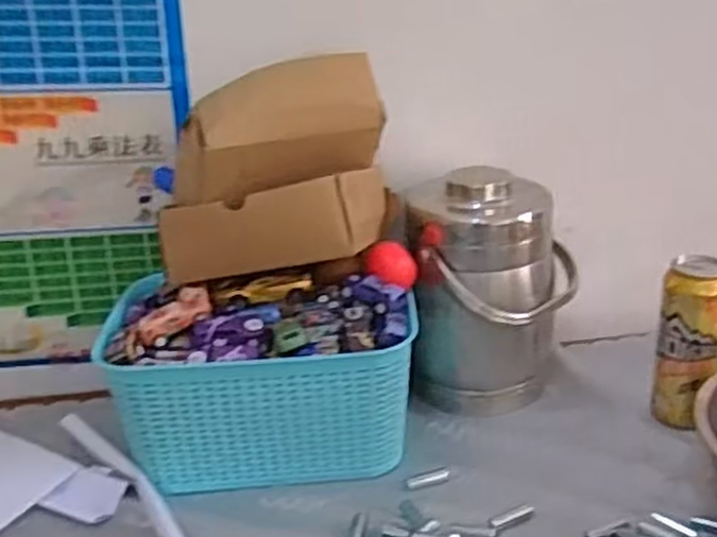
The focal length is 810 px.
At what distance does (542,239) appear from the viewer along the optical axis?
0.795m

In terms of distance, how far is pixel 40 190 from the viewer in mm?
848

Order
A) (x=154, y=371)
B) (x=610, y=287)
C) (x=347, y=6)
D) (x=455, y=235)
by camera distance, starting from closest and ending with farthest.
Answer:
(x=154, y=371)
(x=455, y=235)
(x=347, y=6)
(x=610, y=287)

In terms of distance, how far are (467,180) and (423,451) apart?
27.0 cm

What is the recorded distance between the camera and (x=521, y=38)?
0.943 meters

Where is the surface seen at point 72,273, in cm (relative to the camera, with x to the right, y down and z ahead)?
(-29.6, 0.5, 88.8)

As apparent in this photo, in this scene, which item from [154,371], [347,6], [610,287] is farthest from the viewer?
[610,287]

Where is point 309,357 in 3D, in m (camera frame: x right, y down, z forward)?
(-0.039, 0.076, 0.702)

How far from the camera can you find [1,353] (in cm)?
91.9

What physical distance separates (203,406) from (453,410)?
0.262m

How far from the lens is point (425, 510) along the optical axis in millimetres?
693

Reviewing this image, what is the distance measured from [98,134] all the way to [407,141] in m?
0.327

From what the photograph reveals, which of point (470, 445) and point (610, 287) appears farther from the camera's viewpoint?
point (610, 287)

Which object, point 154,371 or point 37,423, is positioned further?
point 37,423

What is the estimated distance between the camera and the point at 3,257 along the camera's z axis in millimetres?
871

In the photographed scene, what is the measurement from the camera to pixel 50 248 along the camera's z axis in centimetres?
87.6

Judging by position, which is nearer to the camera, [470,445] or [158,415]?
[158,415]

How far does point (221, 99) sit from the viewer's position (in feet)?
2.307

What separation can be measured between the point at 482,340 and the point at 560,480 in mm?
163

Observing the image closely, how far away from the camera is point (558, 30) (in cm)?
98.9

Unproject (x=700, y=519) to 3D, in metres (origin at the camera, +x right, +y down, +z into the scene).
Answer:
(0.287, 0.210, 0.653)

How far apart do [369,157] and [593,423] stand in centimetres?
34.7

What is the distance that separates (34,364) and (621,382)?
0.648 m
